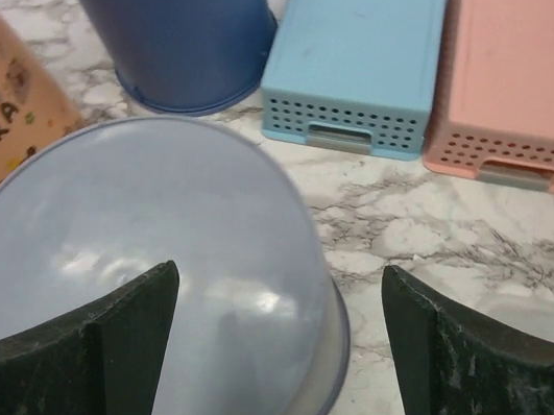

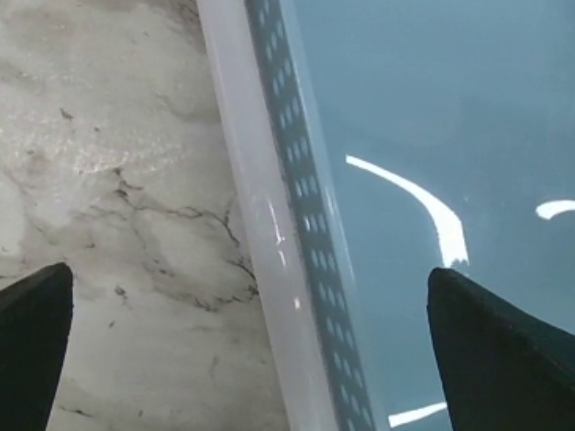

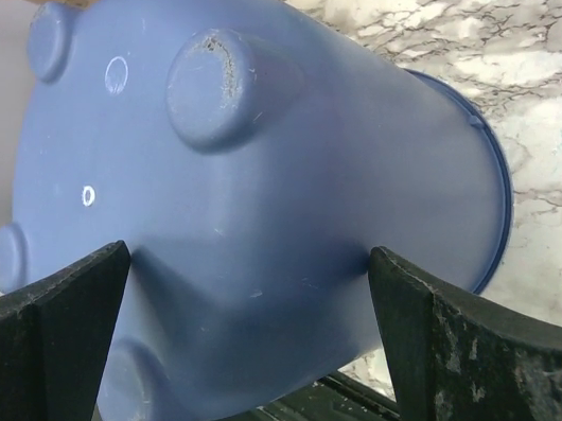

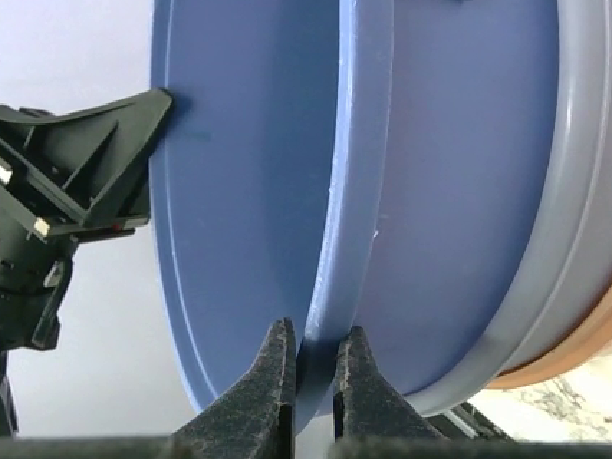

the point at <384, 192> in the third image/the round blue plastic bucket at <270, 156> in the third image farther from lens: The point at <384, 192> in the third image.
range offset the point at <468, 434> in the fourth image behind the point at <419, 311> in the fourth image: 429 millimetres.
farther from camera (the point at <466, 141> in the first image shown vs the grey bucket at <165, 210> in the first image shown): The point at <466, 141> in the first image shown.
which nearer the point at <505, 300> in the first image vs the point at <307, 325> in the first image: The point at <307, 325> in the first image.
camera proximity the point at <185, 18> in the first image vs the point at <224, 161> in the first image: The point at <224, 161> in the first image.
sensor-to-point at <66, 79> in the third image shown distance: 174 millimetres.
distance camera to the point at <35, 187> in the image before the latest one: 188 millimetres.
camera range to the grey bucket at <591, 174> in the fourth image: 150 millimetres.
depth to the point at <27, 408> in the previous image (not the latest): 85 millimetres.
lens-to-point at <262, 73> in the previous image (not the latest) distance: 120 millimetres.
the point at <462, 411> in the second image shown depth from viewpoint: 124 millimetres.
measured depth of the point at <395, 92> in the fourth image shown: 134 millimetres.
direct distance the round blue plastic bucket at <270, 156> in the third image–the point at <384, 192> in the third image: 54 millimetres.
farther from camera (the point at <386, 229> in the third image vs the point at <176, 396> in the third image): The point at <386, 229> in the third image.
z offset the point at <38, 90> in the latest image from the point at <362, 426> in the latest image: 503 millimetres.
